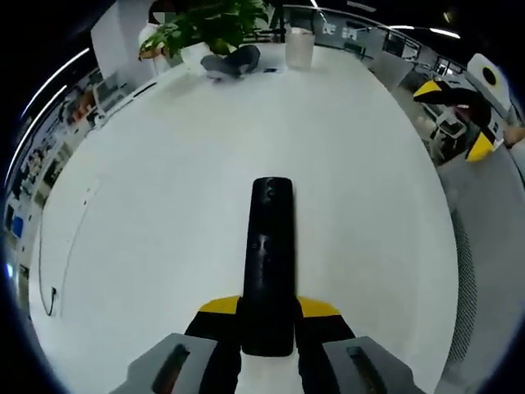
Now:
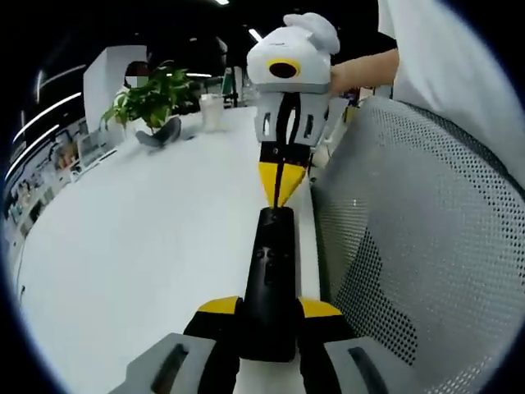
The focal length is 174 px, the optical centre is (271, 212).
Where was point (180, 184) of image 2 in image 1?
[317, 131]
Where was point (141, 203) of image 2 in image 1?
[273, 152]
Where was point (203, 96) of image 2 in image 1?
[290, 29]
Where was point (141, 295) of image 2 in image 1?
[354, 290]
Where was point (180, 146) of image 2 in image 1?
[264, 78]
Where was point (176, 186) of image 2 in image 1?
[316, 134]
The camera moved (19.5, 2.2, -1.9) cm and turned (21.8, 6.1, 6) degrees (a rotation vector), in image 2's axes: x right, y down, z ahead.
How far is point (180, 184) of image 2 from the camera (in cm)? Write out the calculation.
Match in image 1: (317, 131)
Lens distortion: too large to triangulate
Depth ≈ 27.4 cm
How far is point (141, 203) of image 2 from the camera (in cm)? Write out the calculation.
Match in image 1: (273, 152)
Lens distortion: too large to triangulate
Depth ≈ 23.1 cm
